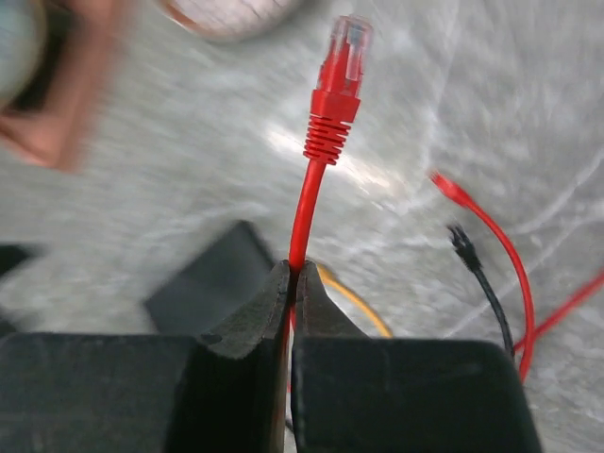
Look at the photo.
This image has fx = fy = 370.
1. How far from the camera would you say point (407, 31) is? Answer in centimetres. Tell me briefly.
Estimated at 33.7 centimeters.
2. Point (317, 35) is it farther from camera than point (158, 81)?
no
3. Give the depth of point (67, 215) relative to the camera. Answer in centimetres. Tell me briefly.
The camera is 49.2 centimeters from point (67, 215).
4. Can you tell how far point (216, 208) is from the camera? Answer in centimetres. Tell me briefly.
I'd say 40.8 centimeters.
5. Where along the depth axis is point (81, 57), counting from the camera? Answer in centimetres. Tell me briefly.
Roughly 43.3 centimeters.
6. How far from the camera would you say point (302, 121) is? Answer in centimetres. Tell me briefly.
About 37.3 centimeters.
